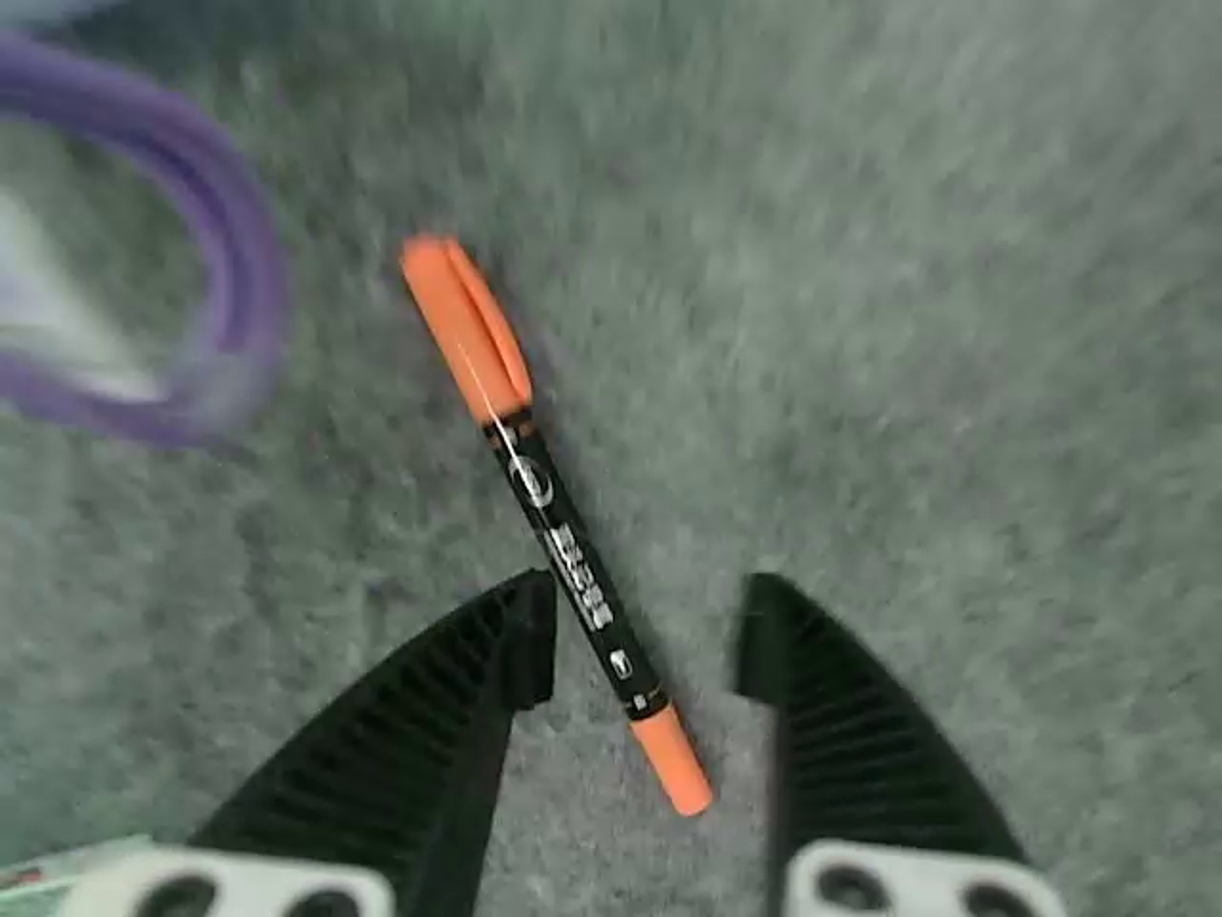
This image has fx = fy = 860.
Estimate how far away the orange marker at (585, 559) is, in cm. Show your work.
Physical size ~ 13.7 cm
Opposite edges: (424, 237), (708, 804)
Size in pixels = sqrt((708 - 424)**2 + (804 - 237)**2) = 634 px
Distance from the camera = focal length * physical size / size in pixels = 860 * 13.7 / 634 = 18.6 cm
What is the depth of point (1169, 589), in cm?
19.6
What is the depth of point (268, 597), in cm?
19.3
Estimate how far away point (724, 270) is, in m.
0.191
